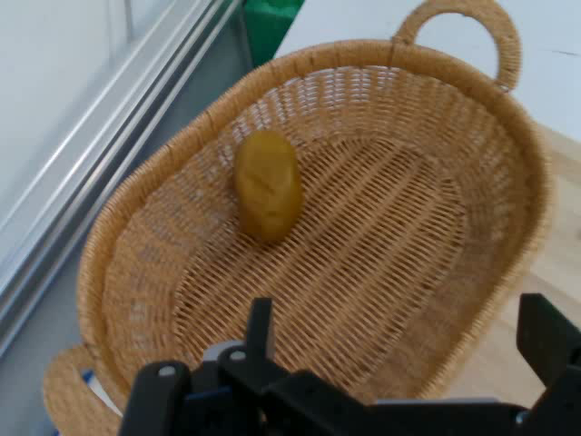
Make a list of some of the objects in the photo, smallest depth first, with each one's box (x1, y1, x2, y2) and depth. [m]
1. yellow-brown potato: [234, 131, 303, 243]; 0.410 m
2. brown wicker basket: [44, 0, 552, 435]; 0.455 m
3. green box: [244, 0, 304, 67]; 0.807 m

